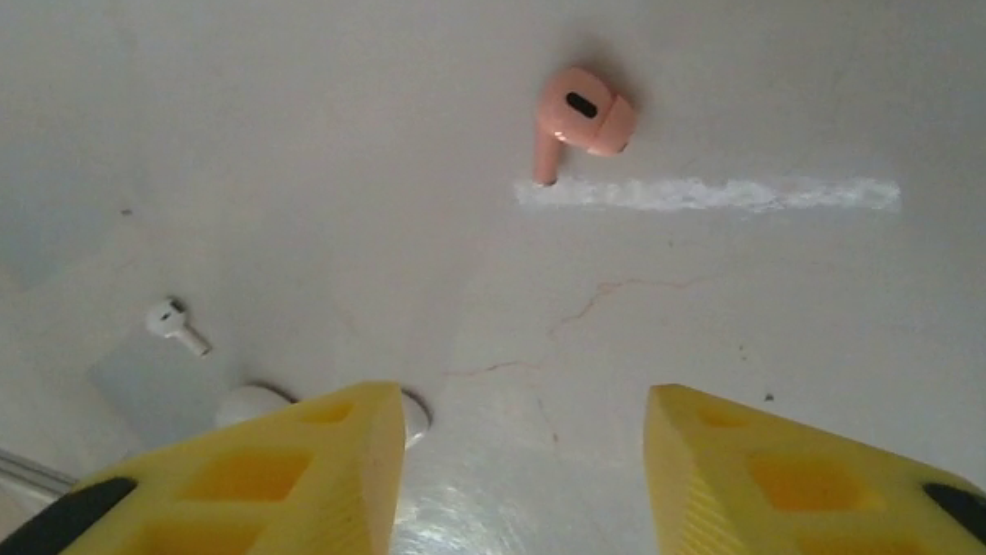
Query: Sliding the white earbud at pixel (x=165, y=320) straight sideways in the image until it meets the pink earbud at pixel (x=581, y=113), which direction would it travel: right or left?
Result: Right.
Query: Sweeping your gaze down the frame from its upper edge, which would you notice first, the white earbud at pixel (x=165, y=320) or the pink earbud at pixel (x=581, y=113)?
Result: The pink earbud.
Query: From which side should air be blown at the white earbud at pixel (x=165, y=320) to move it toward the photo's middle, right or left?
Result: Left.
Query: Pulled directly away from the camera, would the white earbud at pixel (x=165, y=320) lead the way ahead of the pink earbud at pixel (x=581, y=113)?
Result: Yes.
